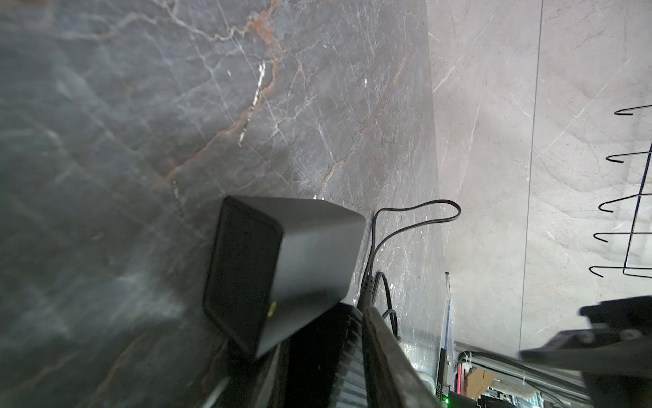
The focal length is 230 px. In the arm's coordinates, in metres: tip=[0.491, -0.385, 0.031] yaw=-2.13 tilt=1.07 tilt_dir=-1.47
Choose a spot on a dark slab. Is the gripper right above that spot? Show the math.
Dark slab: pixel (168, 104)
Where the gripper would land: (323, 325)
Error right in the image ≈ -0.056 m
Error up in the image ≈ 0.070 m
Image right, in the arm's axes = (cos(yaw), sin(yaw)) = (cos(-2.13), sin(-2.13)) = (-0.531, -0.848)
Image up, in the arm's axes = (-sin(yaw), cos(yaw)) = (0.848, -0.531)
Move = error right × image right + error up × image up = -0.056 × (-0.531, -0.848) + 0.070 × (0.848, -0.531) = (0.089, 0.010) m
Target = tip + move = (0.491, -0.385) + (0.089, 0.010) = (0.580, -0.375) m
Distance to move = √(0.089² + 0.010²) = 0.090 m
Lined up (within 0.02 m)? 0.090 ≥ 0.02, so no
